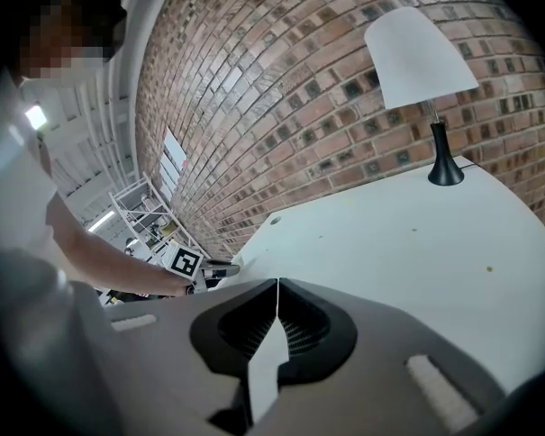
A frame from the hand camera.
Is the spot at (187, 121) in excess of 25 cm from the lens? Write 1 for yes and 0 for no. 1
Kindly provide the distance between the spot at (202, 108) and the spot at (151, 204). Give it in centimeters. 191.4 cm
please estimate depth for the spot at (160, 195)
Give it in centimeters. 172.1 cm
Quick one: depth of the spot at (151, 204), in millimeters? 1685 mm
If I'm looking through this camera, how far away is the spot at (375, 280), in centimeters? 16.5 cm
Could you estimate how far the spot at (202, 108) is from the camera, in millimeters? 521 mm
